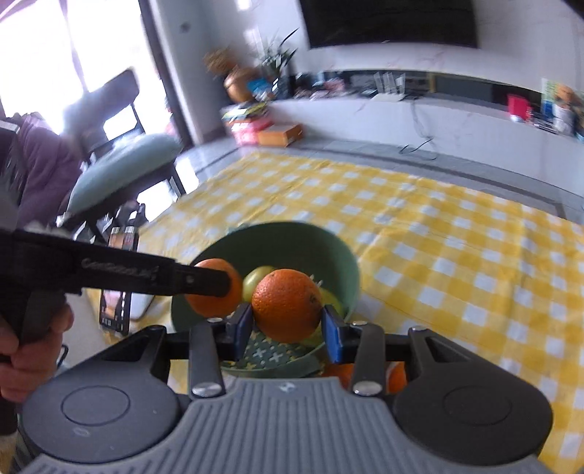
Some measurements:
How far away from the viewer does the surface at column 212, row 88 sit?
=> The depth is 2391 millimetres.
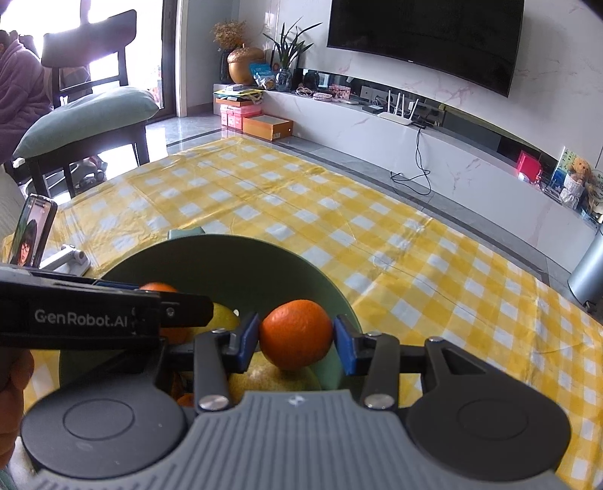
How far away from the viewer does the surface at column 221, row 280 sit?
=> The depth is 235 millimetres.
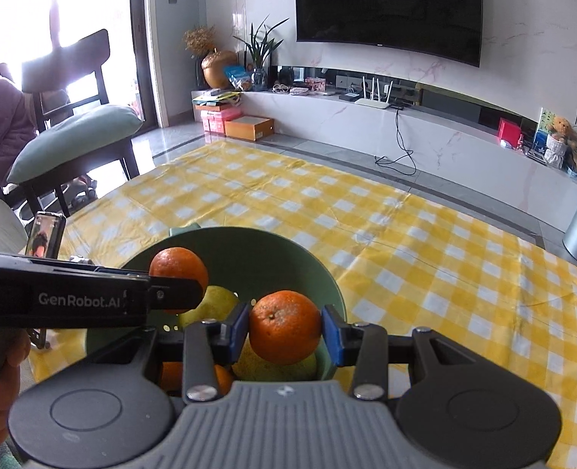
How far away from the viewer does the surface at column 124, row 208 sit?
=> The depth is 457 millimetres.
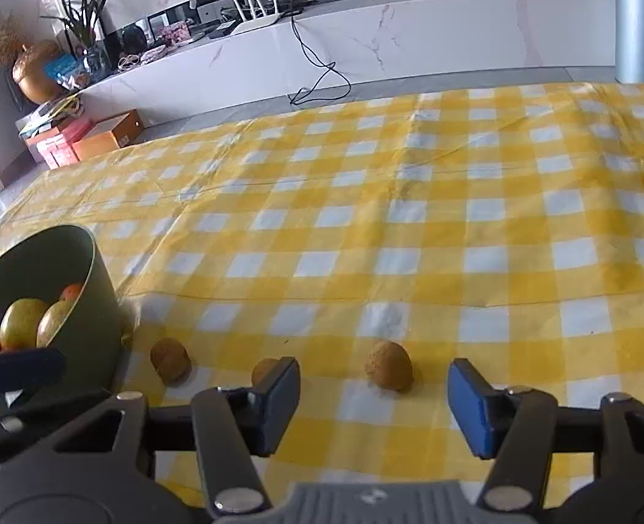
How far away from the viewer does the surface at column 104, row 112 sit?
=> The depth is 2039 millimetres.
